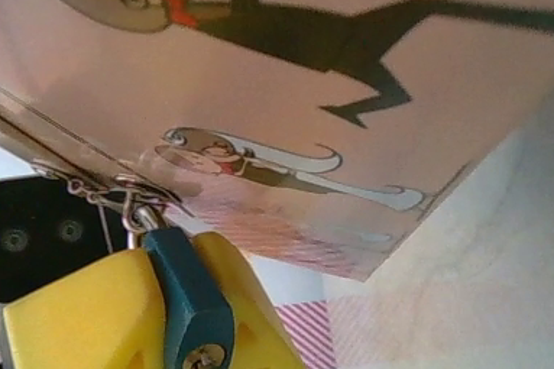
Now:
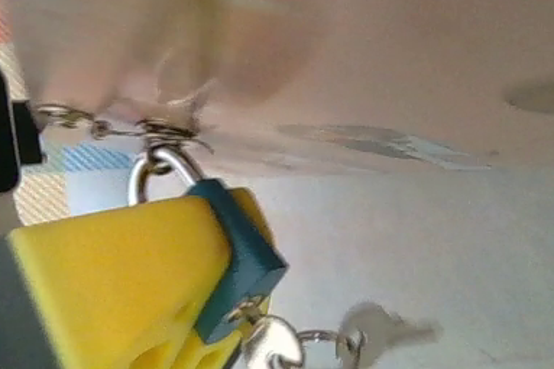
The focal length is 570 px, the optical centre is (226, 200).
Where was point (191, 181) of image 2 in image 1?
moved
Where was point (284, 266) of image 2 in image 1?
moved
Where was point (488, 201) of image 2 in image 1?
out of view
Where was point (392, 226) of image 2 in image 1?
out of view
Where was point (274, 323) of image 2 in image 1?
moved
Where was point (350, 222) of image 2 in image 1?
out of view
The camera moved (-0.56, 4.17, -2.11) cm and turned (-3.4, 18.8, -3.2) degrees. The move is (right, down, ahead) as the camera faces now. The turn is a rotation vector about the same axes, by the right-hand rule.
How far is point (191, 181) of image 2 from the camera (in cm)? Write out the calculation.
In image 1: it moved, so can't triangulate
Depth by eye ~ 11.5 cm
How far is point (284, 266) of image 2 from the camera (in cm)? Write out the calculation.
In image 1: it moved, so can't triangulate
Depth by eye ~ 10.6 cm
